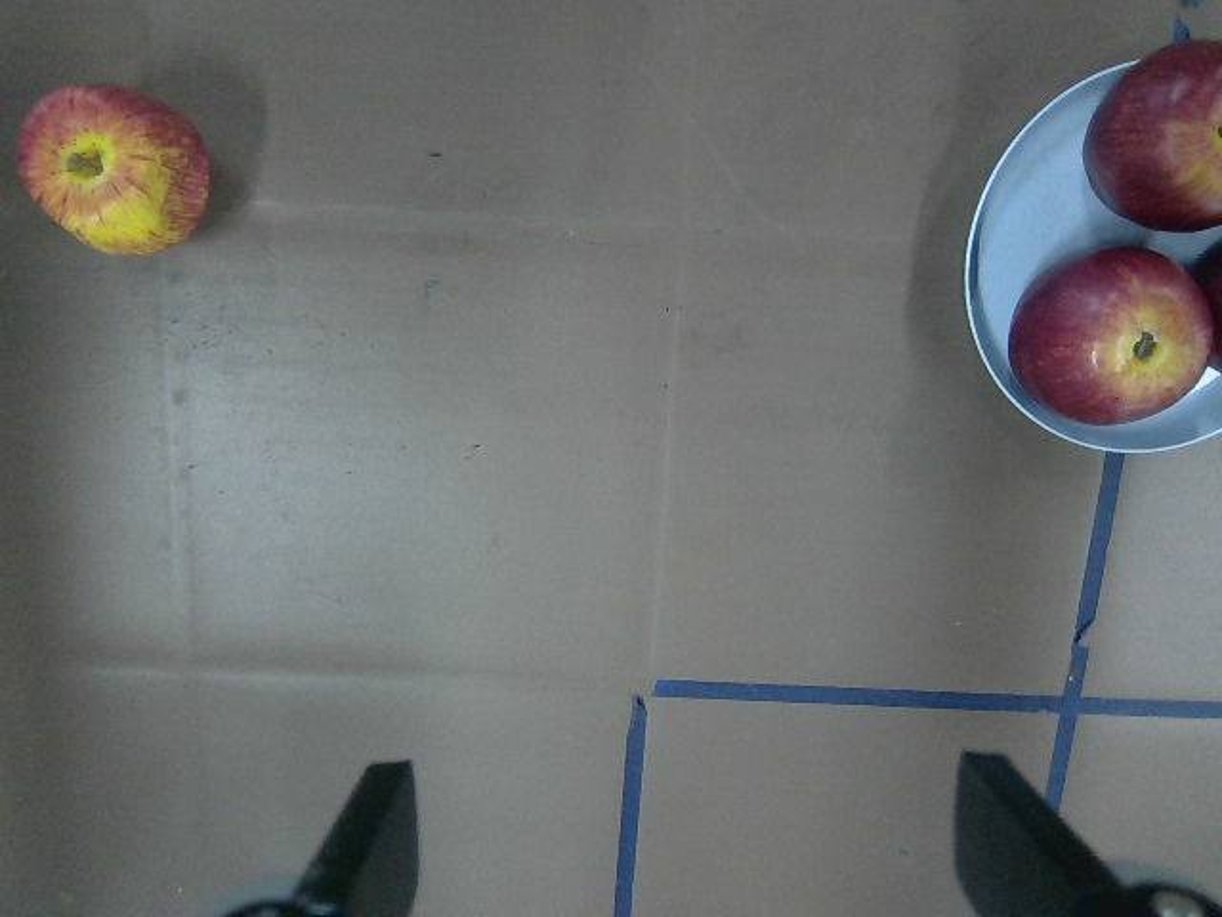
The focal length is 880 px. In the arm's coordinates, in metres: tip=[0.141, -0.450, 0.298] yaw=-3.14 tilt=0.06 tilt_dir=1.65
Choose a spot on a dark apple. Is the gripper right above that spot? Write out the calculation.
Dark apple: pixel (1114, 325)
Where the gripper would land: (637, 486)
Gap right in the image: about 0.201 m
Gap up in the image: about 0.080 m
Image right, in the arm's axes = (cos(yaw), sin(yaw)) = (cos(-3.14), sin(-3.14)) = (-1.000, -0.002)
Image up, in the arm's axes = (-sin(yaw), cos(yaw)) = (0.002, -1.000)
Move = gap right * image right + gap up * image up = 0.201 * (-1.000, -0.002) + 0.080 * (0.002, -1.000) = (-0.201, -0.080) m
Target = tip + move = (0.141, -0.450) + (-0.201, -0.080) = (-0.060, -0.530) m
Distance to move = sqrt((-0.201)^2 + (-0.080)^2) = 0.216 m
Lined up (within 0.02 m)? 0.216 >= 0.02, so no
